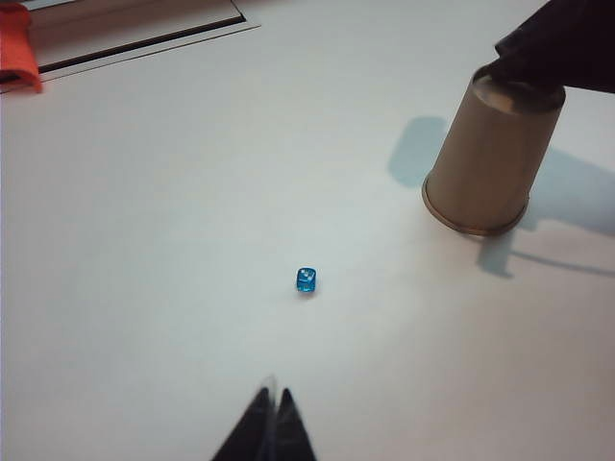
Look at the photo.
### If I want the jaws centered on the orange cloth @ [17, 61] vertically in the wrist view, how far up or down do I go in millimetres?
Up 22 mm

### Are you pointing at the bright blue die closely enough that the miss is under 50 mm? (Y/N)
N

### With respect to the gripper, is the orange cloth located on the left or on the right?
Left

### Tell me how far into the scene the orange cloth sits, measured from the camera. Use millimetres.
401 mm

